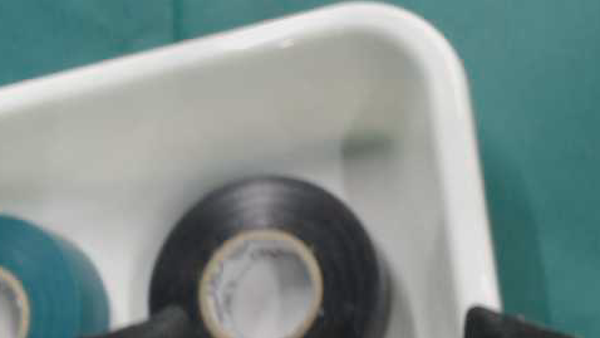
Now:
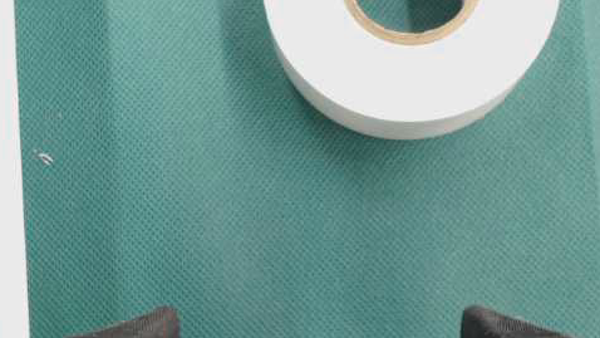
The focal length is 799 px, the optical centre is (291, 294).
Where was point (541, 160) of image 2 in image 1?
out of view
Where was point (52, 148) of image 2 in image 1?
out of view
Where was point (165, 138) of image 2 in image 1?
out of view
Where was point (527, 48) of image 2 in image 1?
out of view
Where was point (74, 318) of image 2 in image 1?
out of view
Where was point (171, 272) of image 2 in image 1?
out of view
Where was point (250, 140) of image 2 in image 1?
out of view
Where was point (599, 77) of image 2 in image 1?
out of view
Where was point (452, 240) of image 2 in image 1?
out of view
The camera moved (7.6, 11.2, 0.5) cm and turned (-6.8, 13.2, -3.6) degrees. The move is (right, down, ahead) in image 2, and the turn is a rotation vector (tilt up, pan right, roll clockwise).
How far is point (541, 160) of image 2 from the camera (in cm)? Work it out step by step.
In image 1: out of view, so can't triangulate
Depth by eye ≈ 21.7 cm
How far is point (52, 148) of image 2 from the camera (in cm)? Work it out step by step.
In image 1: out of view, so can't triangulate
Depth by eye ≈ 22.2 cm
